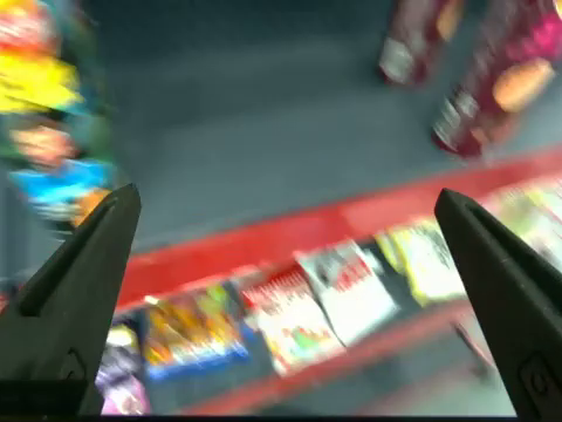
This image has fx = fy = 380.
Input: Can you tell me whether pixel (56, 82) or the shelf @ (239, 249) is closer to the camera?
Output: pixel (56, 82)
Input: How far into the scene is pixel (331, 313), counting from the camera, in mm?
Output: around 673 millimetres
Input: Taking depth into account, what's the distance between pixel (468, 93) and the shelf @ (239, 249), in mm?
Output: around 249 millimetres
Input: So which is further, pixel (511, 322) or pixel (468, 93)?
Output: pixel (468, 93)
